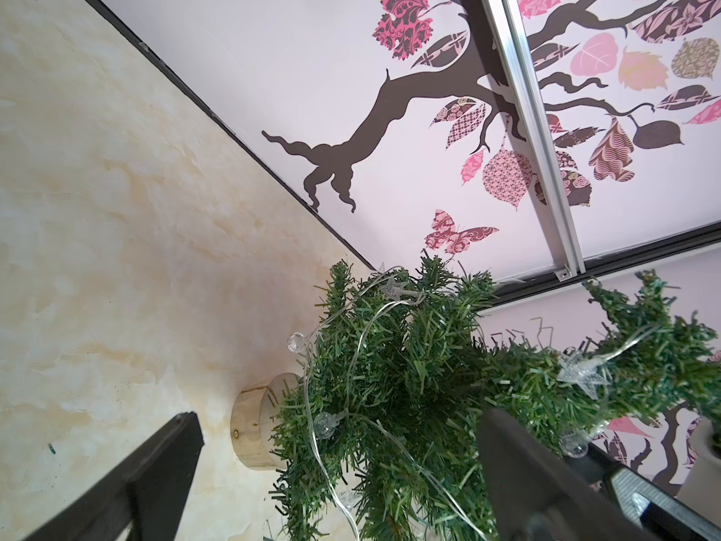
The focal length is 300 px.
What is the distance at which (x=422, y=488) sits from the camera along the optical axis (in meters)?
0.18

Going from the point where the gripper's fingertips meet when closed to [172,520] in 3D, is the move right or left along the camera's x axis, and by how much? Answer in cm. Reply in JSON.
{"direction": "left", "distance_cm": 4.4}

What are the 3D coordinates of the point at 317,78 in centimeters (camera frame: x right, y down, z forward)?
(-7.1, -29.0, 47.3)

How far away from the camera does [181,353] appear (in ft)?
1.03

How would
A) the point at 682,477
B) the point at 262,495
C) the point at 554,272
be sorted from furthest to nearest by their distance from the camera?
1. the point at 554,272
2. the point at 682,477
3. the point at 262,495

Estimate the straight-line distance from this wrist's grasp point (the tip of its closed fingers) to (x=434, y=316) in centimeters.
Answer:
13.4

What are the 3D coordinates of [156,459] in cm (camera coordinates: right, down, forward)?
(-5.1, 4.4, 7.2)

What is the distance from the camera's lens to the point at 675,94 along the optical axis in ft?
1.72

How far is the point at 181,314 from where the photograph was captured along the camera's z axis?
326 mm

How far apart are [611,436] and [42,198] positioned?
1003 mm

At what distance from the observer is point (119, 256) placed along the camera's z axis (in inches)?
11.42

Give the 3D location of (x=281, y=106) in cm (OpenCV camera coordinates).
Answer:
(-13.7, -26.5, 50.1)

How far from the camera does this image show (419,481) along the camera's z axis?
0.18 metres

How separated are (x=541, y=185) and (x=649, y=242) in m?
0.37

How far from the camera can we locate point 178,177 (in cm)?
37.7

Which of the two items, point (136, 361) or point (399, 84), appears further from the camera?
point (399, 84)

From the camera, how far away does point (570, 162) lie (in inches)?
24.62

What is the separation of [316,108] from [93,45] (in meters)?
0.30

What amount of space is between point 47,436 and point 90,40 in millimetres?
405

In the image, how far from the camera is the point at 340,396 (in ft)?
0.73

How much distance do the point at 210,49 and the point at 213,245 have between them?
0.28 meters

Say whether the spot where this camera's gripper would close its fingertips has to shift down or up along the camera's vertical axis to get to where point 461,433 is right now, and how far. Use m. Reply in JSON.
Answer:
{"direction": "down", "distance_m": 0.040}

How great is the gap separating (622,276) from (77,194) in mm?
1088

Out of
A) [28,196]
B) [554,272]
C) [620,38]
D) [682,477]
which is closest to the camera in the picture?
[28,196]

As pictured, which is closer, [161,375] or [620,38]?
[161,375]

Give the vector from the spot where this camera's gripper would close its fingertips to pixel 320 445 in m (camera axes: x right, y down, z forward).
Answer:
(-0.023, 0.074, 0.131)

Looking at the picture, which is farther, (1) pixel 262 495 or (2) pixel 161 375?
(1) pixel 262 495
